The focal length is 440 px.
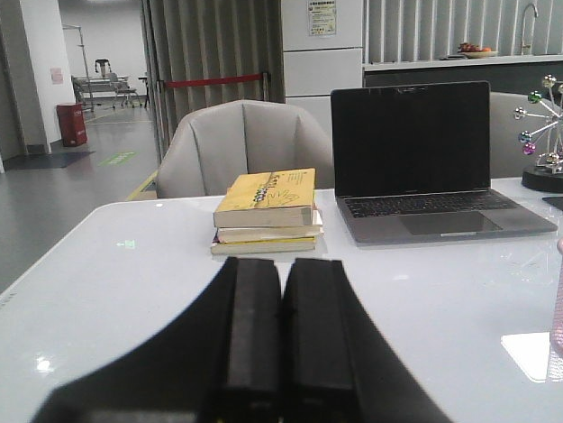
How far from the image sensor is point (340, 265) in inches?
4.46

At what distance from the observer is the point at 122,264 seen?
0.65m

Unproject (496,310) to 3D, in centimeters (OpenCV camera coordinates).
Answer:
(23.1, 10.6, 48.4)

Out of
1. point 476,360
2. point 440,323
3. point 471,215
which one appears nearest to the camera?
point 476,360

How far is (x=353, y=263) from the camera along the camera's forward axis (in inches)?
23.86

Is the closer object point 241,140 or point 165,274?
point 165,274

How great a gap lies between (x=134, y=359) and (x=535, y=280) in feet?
1.88

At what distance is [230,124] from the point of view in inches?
46.63

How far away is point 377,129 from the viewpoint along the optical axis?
0.81m

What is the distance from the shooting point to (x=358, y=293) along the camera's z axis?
533 mm

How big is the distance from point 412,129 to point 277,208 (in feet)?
1.12

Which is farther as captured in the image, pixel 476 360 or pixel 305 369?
pixel 476 360

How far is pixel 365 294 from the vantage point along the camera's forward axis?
530mm

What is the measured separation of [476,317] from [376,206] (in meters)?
0.33

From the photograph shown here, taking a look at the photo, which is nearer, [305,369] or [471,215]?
[305,369]

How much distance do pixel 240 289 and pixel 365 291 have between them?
0.46m

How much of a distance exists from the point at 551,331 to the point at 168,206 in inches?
27.03

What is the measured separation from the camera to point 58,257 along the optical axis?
0.69 meters

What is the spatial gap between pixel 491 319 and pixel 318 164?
2.260 ft

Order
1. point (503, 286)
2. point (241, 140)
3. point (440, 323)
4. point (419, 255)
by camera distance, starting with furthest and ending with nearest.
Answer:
point (241, 140)
point (419, 255)
point (503, 286)
point (440, 323)

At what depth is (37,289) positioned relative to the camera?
59.5cm

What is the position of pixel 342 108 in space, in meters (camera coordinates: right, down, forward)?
(0.113, -0.189, 0.808)

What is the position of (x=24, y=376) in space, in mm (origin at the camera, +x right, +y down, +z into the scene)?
(-240, 154, 428)
